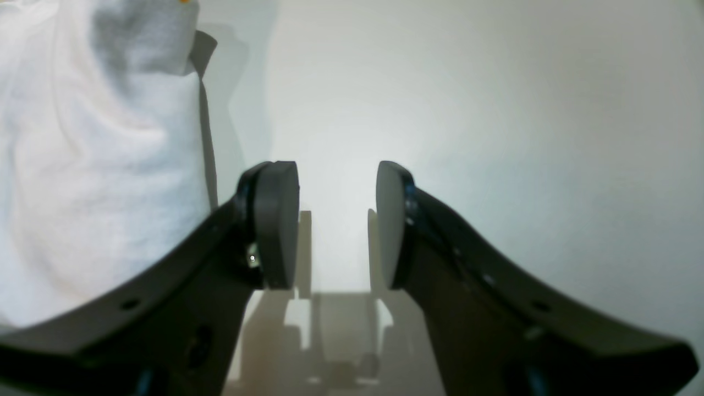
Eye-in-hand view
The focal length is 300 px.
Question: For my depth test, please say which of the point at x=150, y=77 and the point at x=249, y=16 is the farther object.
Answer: the point at x=249, y=16

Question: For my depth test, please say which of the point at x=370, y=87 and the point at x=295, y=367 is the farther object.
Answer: the point at x=370, y=87

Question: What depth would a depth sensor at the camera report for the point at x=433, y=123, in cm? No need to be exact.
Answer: approximately 17 centimeters

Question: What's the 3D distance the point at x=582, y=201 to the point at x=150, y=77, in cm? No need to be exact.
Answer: approximately 24 centimeters

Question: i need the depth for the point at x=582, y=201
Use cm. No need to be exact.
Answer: approximately 16 centimeters

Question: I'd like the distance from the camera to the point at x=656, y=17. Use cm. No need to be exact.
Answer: approximately 17 centimeters

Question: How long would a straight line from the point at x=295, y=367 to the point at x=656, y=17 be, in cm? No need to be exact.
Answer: approximately 28 centimeters

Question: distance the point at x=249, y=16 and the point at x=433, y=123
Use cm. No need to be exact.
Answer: approximately 13 centimeters

